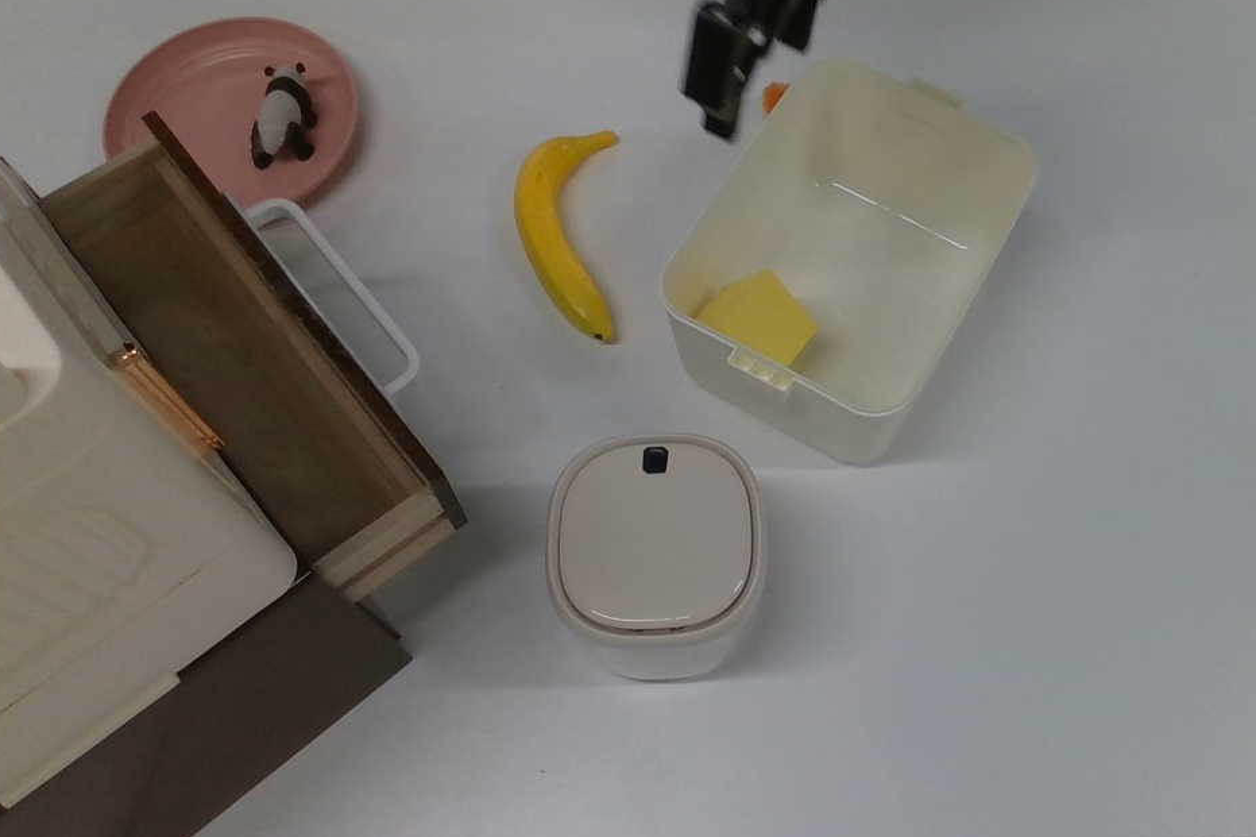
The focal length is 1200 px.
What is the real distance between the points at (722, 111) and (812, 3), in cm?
10.3
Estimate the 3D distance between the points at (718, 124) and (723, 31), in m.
0.08
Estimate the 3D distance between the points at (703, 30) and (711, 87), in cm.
3.4
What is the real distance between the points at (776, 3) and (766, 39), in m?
0.02
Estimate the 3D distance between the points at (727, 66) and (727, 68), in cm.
0.1
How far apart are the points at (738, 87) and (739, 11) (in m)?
0.06
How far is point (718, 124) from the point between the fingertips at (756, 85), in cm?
5.8
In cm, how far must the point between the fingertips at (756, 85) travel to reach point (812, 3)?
5.9
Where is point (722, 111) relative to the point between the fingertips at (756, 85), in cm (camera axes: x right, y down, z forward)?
-1.8, 2.7, -5.3
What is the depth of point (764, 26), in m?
0.65
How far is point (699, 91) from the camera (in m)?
0.65
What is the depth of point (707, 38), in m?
0.62
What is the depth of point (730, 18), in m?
0.61
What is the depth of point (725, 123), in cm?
68.4
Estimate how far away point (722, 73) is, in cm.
62.9
